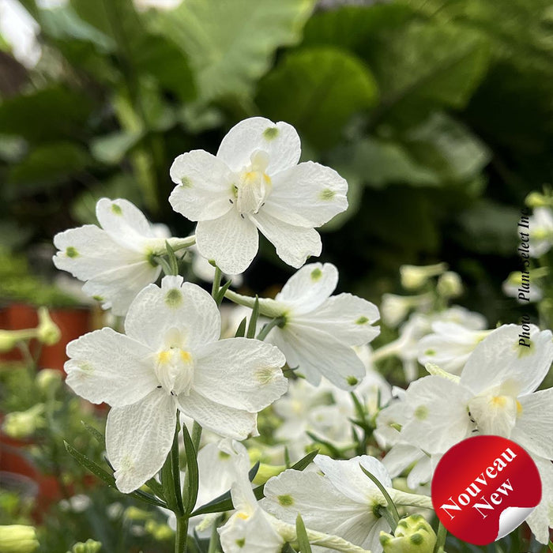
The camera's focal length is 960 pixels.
Distance from the white flower with green eye at column 171, row 376 to the white petal at column 310, row 501?
=> 34 millimetres
Distance from pixel column 183, row 186 to pixel column 228, row 415?
=> 44 millimetres
Distance from pixel column 69, row 247 to pixel column 246, row 191?
=> 41 millimetres
